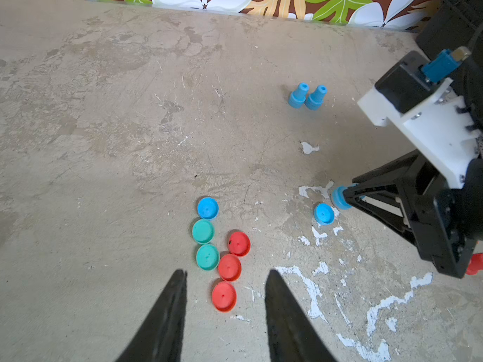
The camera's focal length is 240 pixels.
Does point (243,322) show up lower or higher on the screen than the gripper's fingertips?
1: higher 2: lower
2
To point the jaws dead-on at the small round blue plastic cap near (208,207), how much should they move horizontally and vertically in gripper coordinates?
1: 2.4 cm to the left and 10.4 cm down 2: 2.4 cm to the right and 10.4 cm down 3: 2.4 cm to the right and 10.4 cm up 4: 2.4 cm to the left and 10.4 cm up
1
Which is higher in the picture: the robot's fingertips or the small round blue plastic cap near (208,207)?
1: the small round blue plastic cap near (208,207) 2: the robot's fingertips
1
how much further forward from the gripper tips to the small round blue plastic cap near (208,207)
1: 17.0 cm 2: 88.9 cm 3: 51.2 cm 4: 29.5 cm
1
